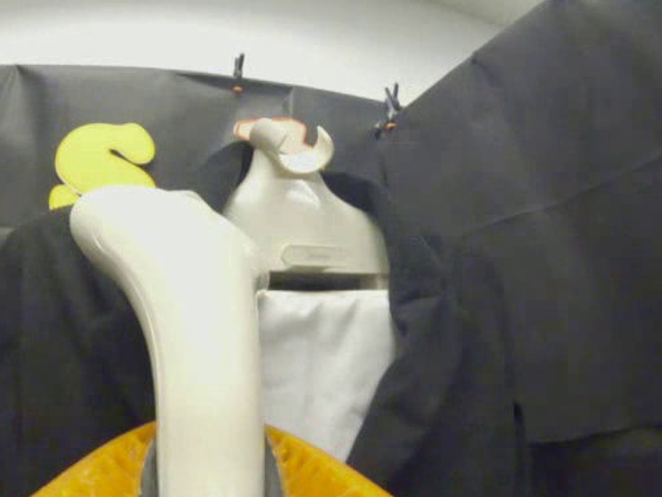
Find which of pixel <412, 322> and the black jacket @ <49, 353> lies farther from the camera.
That's pixel <412, 322>.
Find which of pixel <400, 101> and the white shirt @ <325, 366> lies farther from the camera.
That's pixel <400, 101>.
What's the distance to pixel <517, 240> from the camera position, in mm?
Estimated at 617 millimeters.
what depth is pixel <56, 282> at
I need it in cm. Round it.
Looks like 19 centimeters.
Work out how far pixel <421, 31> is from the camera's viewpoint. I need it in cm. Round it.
Around 169 centimeters.
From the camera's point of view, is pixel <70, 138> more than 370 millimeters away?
Yes.
